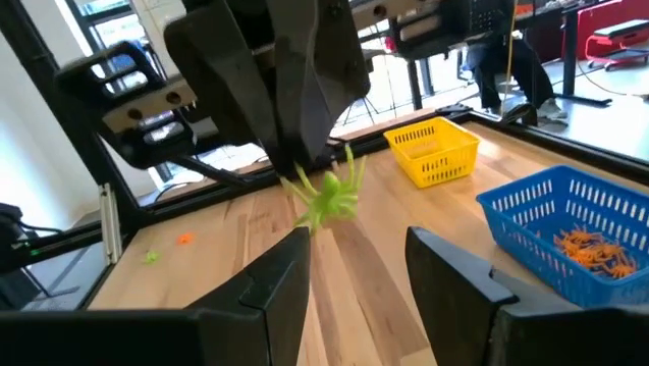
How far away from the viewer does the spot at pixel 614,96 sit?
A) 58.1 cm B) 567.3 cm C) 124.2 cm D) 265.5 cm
D)

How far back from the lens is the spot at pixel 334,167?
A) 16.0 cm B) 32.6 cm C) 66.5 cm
C)

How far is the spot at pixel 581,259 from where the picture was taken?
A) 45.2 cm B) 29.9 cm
B)

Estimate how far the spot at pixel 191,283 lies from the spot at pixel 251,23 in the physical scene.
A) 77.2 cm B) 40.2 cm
B)

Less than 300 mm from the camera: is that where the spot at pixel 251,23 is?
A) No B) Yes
B)

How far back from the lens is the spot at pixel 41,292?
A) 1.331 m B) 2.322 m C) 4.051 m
B)

